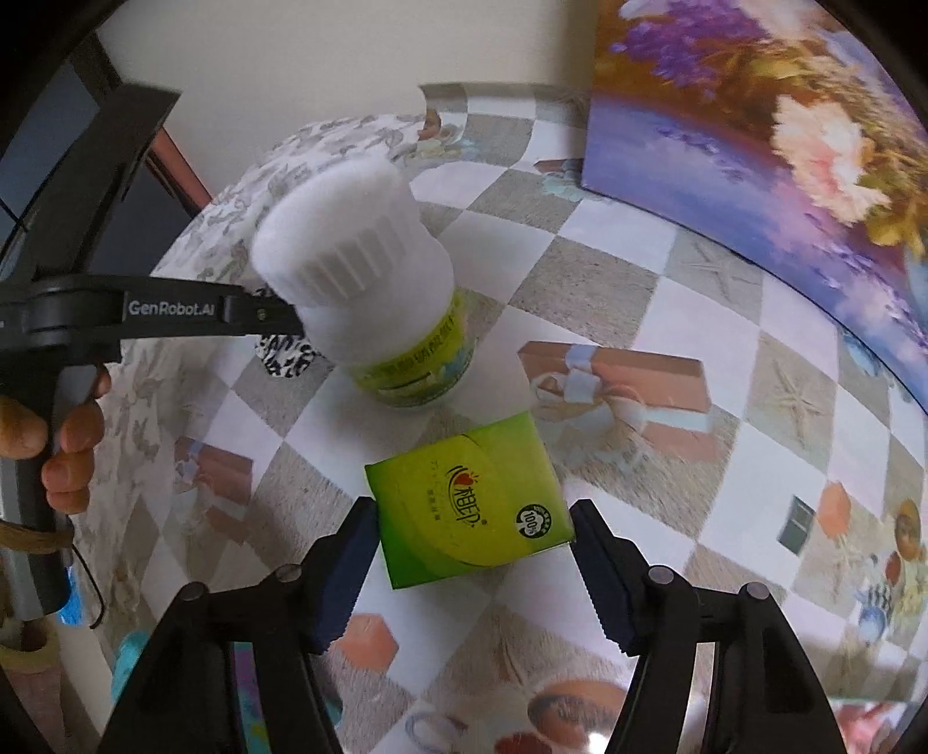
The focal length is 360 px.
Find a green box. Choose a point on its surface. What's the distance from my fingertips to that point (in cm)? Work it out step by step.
Where the fingertips would meet: pixel (473, 506), depth ≈ 12.9 cm
Green box: pixel (471, 501), depth ≈ 10.8 cm
Ahead = object depth − fingertip depth = 10.8 − 12.9 = -2.1 cm
Right of the fingertips ≈ -0.1 cm
Down from the fingertips ≈ -0.8 cm
Straight-line distance = √(ahead² + right² + down²) = √((-2.1)² + (-0.1)² + (-0.8)²) = 2.2 cm
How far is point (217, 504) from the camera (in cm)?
16.9
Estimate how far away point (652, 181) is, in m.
0.169
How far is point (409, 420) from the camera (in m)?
0.165
